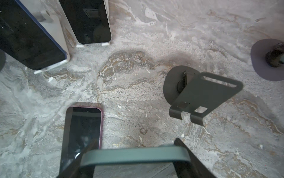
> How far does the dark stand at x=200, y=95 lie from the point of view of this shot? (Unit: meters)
Approx. 0.13 meters
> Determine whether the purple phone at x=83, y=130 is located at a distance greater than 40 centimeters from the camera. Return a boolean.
False
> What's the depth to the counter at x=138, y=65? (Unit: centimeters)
Approx. 21 centimeters
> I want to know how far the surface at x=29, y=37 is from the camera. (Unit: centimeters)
Approx. 15 centimeters
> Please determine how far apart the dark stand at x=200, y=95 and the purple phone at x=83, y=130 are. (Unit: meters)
Approx. 0.20 meters
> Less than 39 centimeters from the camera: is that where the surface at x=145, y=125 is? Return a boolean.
True
